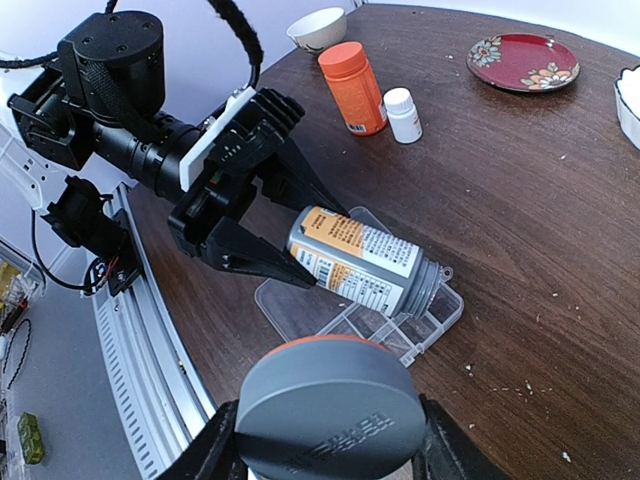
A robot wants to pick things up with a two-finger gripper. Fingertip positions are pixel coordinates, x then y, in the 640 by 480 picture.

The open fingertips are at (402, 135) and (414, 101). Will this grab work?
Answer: Yes

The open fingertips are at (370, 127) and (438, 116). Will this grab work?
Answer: No

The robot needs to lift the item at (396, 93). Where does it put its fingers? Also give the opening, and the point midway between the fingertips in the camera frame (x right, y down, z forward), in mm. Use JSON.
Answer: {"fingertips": [[384, 135], [429, 106]], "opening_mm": 65, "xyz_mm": [90, -128, 348]}

